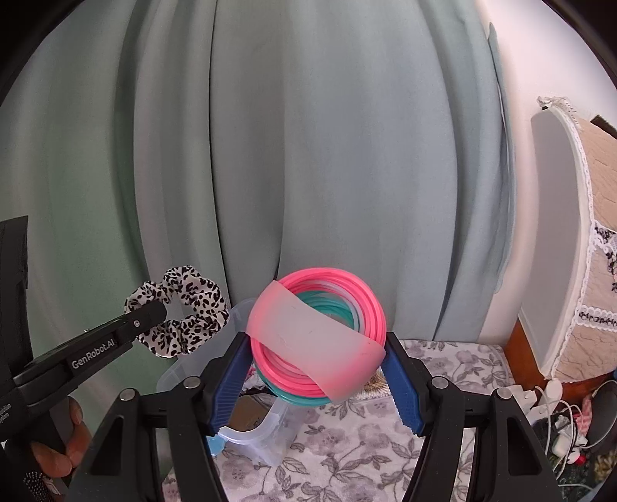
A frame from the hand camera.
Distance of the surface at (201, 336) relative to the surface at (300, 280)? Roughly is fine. 13 centimeters
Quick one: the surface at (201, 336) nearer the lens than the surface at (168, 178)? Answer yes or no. Yes
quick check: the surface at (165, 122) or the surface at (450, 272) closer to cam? The surface at (165, 122)
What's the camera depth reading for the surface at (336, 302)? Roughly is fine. 12 centimeters
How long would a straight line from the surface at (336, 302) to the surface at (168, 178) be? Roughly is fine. 37 centimeters
